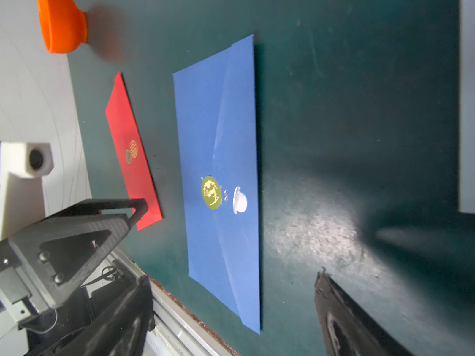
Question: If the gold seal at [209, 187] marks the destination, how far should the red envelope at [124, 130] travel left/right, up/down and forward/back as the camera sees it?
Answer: 15.3 centimetres right, 7.9 centimetres down and 13.2 centimetres back.

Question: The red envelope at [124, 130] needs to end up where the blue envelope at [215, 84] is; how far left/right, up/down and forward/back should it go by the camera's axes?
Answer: 16.0 centimetres right, 0.3 centimetres up and 15.7 centimetres back.

